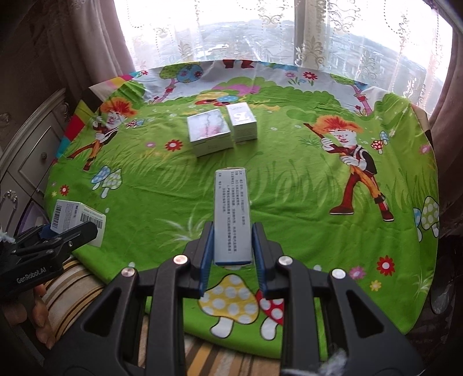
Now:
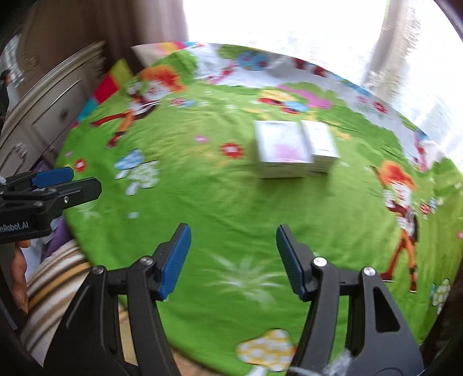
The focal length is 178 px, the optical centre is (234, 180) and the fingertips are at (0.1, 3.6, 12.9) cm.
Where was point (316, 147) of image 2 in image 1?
[237, 120]
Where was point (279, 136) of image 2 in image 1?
[203, 122]
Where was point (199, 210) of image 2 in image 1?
[153, 192]
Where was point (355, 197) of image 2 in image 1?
[287, 150]
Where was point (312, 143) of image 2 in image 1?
[232, 118]
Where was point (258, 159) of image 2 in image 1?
[190, 143]
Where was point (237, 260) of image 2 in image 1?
[184, 220]
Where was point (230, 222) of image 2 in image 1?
[175, 194]
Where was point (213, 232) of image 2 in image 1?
[163, 205]
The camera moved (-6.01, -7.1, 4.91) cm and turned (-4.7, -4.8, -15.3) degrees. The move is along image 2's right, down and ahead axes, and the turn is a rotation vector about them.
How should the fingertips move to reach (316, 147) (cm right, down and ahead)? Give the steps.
Same point in image 1: (237, 120)
Lens distortion: too large to triangulate
Depth by eye: about 23.2 cm
Right of the camera: about 11.7 cm
Down from the camera: about -4.7 cm
Offset = (right, down, depth) - fingertips = (11.7, -4.7, 23.2) - (0.1, 3.6, 12.9) = (11.6, -8.3, 10.3) cm
Between the fingers? no
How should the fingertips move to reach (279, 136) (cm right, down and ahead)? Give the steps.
Same point in image 1: (203, 122)
Lens distortion: small
Corrected for the turn = (203, 122) rotated by (4.7, 4.8, 15.3) degrees = (236, 102)
Disparity in x = 236 - 279 = -43 px
Pixels from centre = 236 - 234 = 2 px
Depth = (focal length * move right - pixels from centre * move ahead) / disparity = (178 * (-6.01) - 2 * 4.91) / (-43) = (-1069.78 - 9.82) / (-43) = -1079.6 / (-43) = 25.1 cm
Right of the camera: about 6.6 cm
Down from the camera: about -6.4 cm
Offset = (right, down, depth) - fingertips = (6.6, -6.4, 25.1) - (0.1, 3.6, 12.9) = (6.5, -10.0, 12.2) cm
Between the fingers? no
